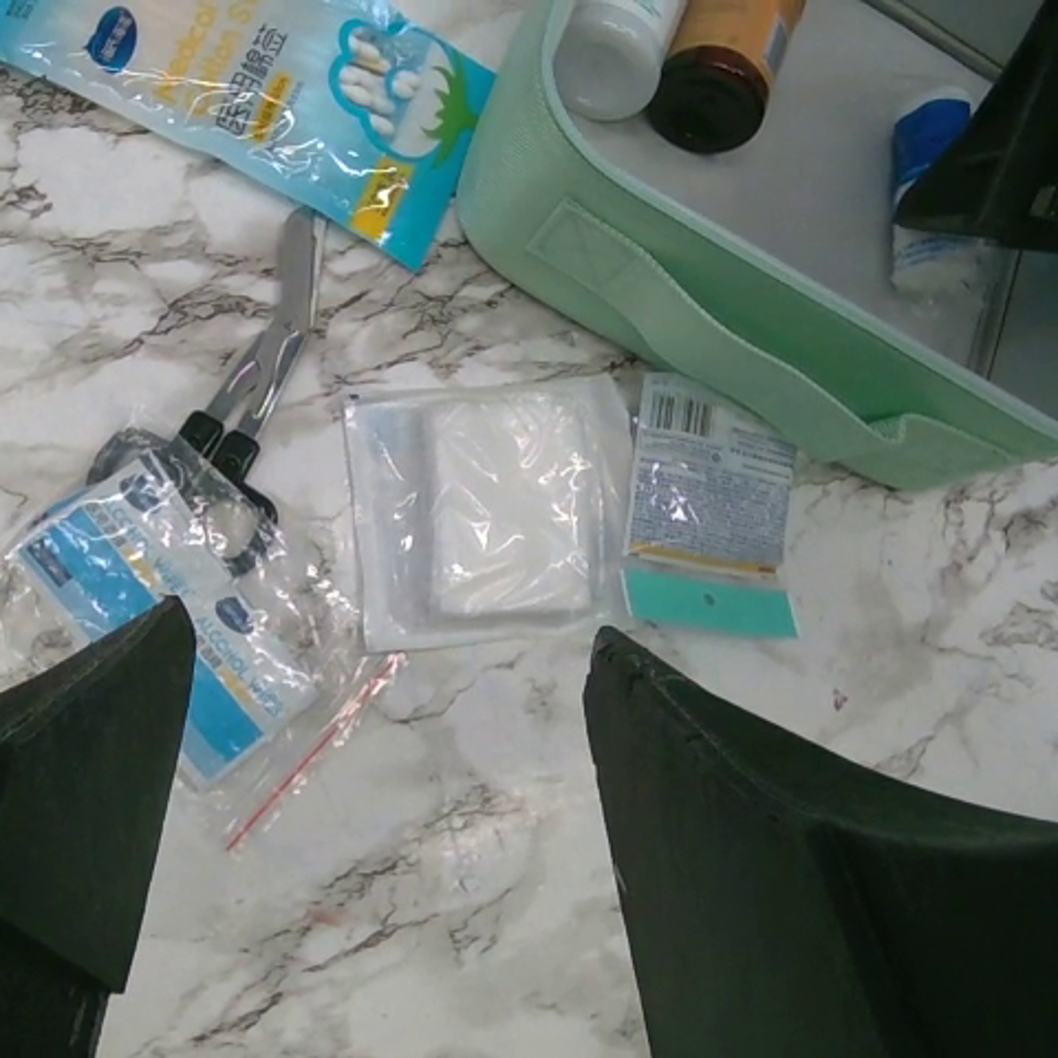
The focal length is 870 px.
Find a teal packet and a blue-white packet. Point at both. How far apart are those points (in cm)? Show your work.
Teal packet: at (708, 512), depth ≈ 32.7 cm
Blue-white packet: at (252, 67), depth ≈ 30.8 cm
Gap in the image plane ≈ 23.3 cm
Depth gap = 32.7 − 30.8 = 1.9 cm
Straight-line distance = √(gap in the image plane² + depth gap²) = √(23.3² + 1.9²) = 23.4 cm
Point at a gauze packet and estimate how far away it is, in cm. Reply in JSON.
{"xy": [483, 508], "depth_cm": 30.1}
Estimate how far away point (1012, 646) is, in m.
0.374
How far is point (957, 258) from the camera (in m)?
0.348
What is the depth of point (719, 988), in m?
0.086
